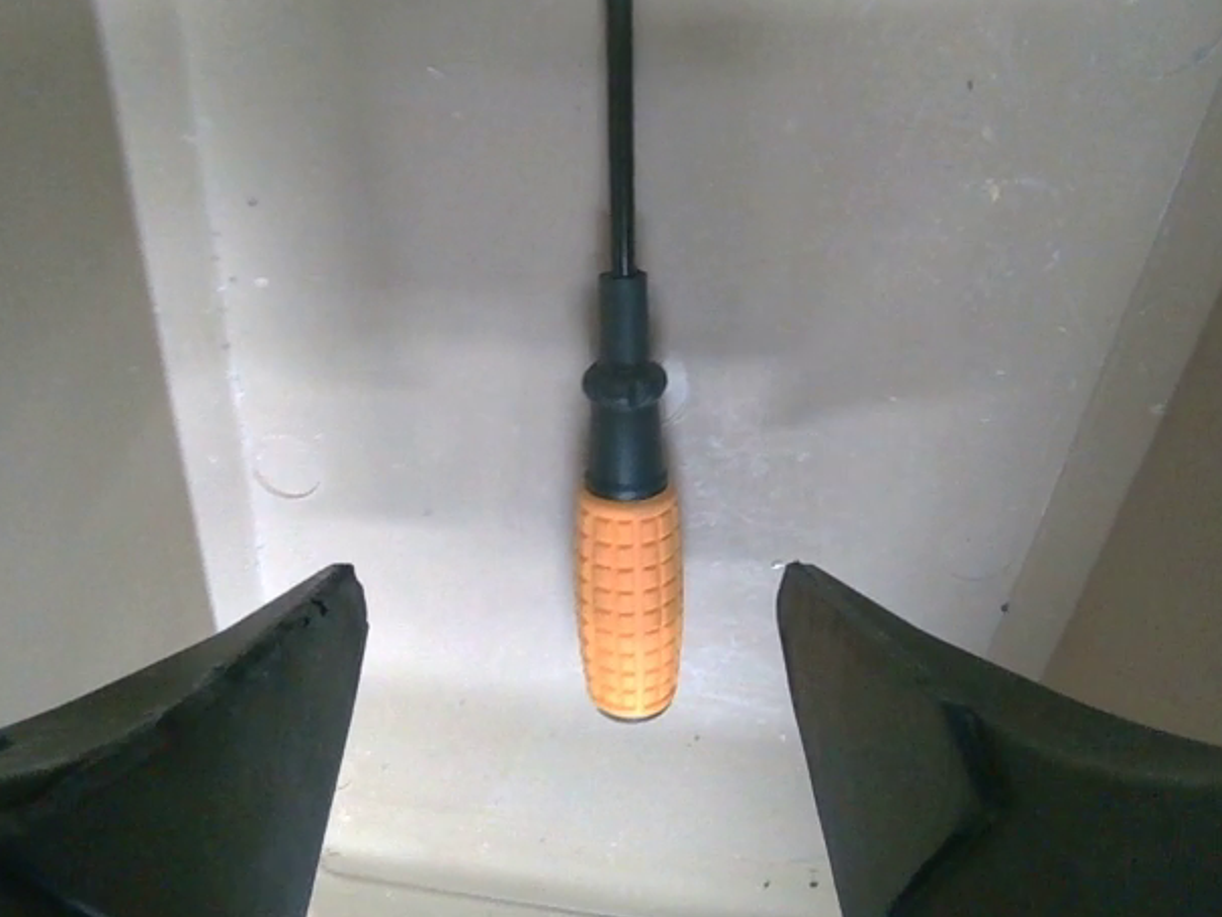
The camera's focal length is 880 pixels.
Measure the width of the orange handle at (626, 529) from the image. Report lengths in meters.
0.022
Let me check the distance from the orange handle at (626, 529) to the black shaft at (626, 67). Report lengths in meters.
0.082
